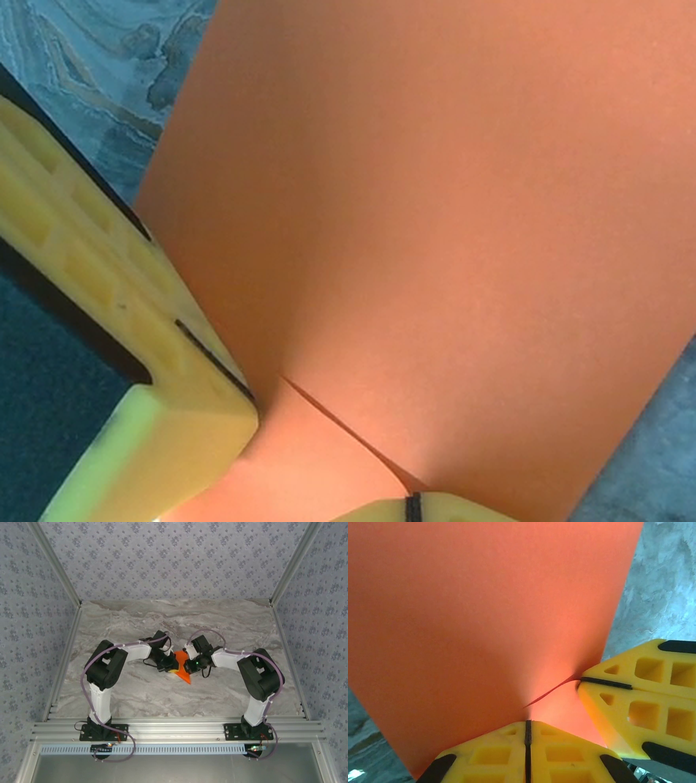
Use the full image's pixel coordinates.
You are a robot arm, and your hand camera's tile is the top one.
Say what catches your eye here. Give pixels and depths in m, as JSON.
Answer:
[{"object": "paper", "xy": [532, 184], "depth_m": 0.087}]

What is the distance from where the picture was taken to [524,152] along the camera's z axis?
88 mm

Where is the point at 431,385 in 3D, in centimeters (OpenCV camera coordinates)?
(1.3, 1.9, 9.4)

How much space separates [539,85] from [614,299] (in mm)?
32

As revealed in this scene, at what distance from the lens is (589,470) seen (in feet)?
0.270

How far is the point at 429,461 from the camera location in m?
0.093

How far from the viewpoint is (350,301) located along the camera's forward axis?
10.0 cm

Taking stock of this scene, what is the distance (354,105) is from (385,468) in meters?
0.058

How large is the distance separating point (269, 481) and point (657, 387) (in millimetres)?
65

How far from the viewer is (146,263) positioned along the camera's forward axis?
0.103m

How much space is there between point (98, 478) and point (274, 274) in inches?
1.74

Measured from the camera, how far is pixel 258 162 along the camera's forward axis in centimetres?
10.9

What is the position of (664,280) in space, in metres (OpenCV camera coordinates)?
(0.042, 0.003, 0.078)

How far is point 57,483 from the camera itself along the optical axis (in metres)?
0.071

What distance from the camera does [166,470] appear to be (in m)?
0.085

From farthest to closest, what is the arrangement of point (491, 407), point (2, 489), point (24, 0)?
point (24, 0), point (491, 407), point (2, 489)

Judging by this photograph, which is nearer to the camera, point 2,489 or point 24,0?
point 2,489

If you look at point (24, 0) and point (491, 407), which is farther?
point (24, 0)
